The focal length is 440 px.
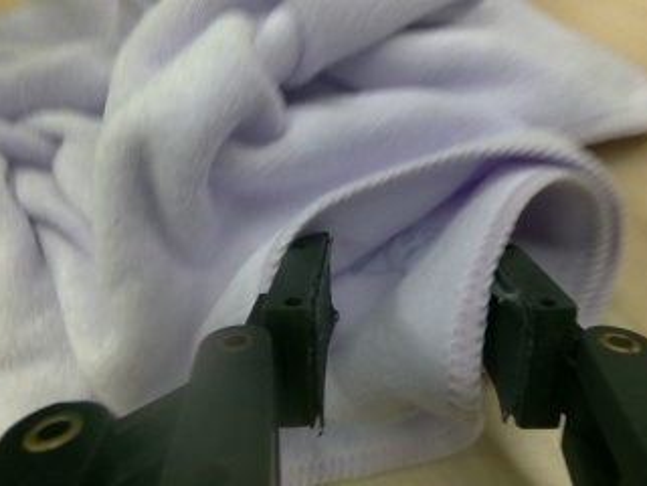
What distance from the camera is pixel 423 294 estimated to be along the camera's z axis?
90 millimetres

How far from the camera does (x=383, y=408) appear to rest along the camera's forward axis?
0.333 feet

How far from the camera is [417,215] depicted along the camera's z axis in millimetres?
108

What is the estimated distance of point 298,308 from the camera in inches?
2.96

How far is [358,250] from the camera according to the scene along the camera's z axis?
117mm

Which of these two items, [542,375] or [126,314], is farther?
[126,314]

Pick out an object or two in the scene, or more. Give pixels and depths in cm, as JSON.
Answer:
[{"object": "cloth", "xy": [239, 132], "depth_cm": 11.2}]

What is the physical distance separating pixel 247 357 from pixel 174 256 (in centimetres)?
5.3

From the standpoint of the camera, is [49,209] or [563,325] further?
[49,209]

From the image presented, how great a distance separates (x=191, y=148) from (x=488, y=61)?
0.10 m

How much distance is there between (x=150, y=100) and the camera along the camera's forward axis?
101 millimetres

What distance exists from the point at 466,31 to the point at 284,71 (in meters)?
0.06

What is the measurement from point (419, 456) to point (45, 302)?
0.401ft

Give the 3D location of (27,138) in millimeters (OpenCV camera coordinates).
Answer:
(-117, -41, 183)

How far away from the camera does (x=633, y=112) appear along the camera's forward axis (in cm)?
14.2

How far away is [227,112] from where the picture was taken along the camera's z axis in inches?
4.00

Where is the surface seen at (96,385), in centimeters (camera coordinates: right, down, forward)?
(-5.6, 3.6, 11.5)

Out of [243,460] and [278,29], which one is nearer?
[243,460]
